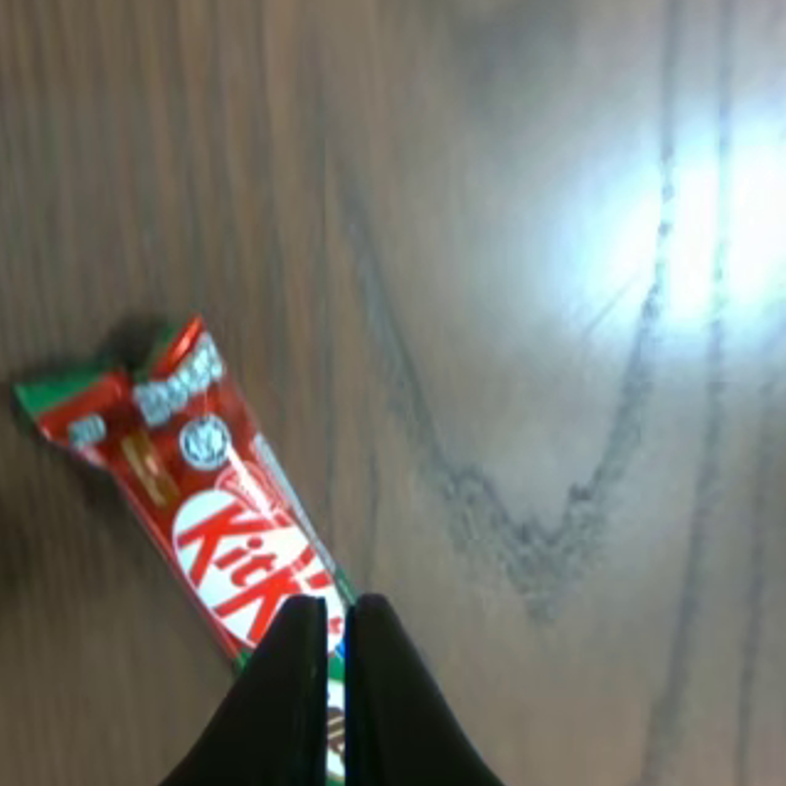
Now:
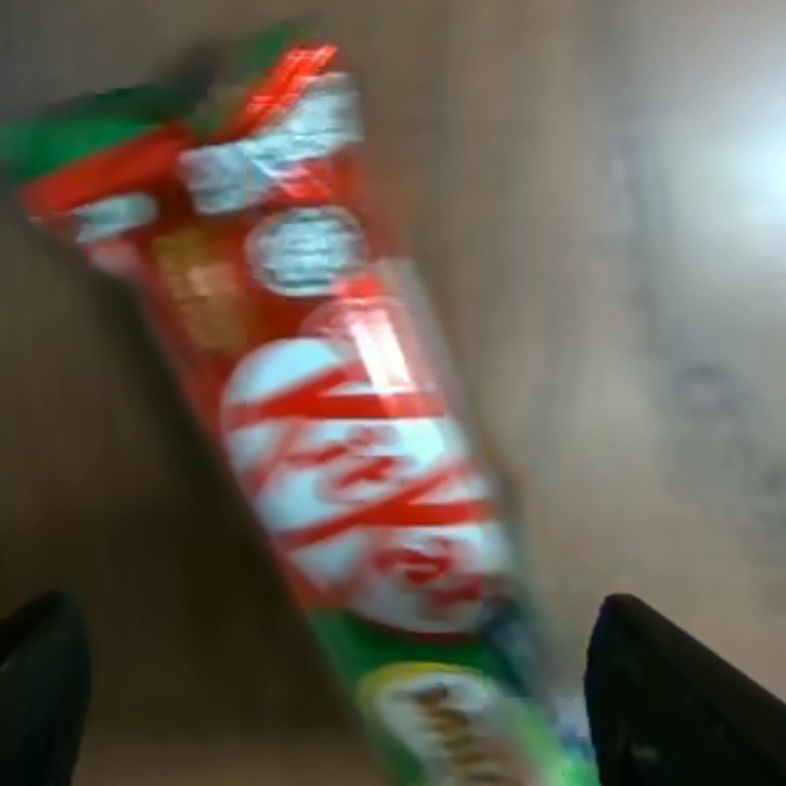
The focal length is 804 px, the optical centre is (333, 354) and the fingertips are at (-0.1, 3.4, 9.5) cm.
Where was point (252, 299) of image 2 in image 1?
[182, 471]
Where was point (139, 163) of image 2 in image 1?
[105, 399]
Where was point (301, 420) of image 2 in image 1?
[218, 538]
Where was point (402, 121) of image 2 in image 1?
[254, 350]
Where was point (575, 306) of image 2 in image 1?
[380, 445]
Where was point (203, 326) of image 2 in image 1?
[156, 489]
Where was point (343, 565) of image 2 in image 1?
[252, 622]
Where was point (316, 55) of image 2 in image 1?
[197, 326]
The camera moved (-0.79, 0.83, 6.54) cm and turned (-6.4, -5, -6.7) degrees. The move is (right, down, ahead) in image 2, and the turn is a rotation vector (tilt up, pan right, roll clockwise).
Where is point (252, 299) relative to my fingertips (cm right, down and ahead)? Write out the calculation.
In image 1: (182, 471)
Lens distortion: small
Without the rotation = (182, 471) rotated by (6.4, 5, 6.7) degrees = (247, 366)
Parallax in y = 366 - 299 = 67 px
Pixels from centre = 366 - 354 = 12 px
Depth = (focal length × move down - pixels from centre × move ahead) / parallax = (804 × 0.83 - 12 × 6.54) / 67 = (667.32 - 78.48) / 67 = 588.84 / 67 = 8.8 cm
Right of the camera = (x - centre x) × depth / focal length = (252 - 333) × 8.8 / 804 = -0.9 cm
Down from the camera = (y - centre y) × depth / focal length = (299 - 354) × 8.8 / 804 = -0.6 cm
Offset = (right, down, depth) - fingertips = (-0.9, -0.6, 8.8) - (-0.1, 3.4, 9.5) = (-0.8, -4.0, -0.7) cm
Would the fingertips close on that exact spot? no
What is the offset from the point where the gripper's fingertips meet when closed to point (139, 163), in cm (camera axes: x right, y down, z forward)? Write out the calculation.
In image 1: (105, 399)
Lens distortion: small
Without the rotation = (105, 399) rotated by (6.4, 5, 6.7) degrees = (180, 287)
Parallax in y = 287 - 163 = 124 px
Pixels from centre = 287 - 354 = -67 px
Depth = (focal length × move down - pixels from centre × move ahead) / parallax = (804 × 0.83 - (-67) × 6.54) / 124 = (667.32 - (-438.18)) / 124 = 1105.5 / 124 = 8.9 cm
Right of the camera = (x - centre x) × depth / focal length = (139 - 333) × 8.9 / 804 = -2.1 cm
Down from the camera = (y - centre y) × depth / focal length = (163 - 354) × 8.9 / 804 = -2.1 cm
Offset = (right, down, depth) - fingertips = (-2.1, -2.1, 8.9) - (-0.1, 3.4, 9.5) = (-2.0, -5.5, -0.6) cm
Would the fingertips close on that exact spot? no
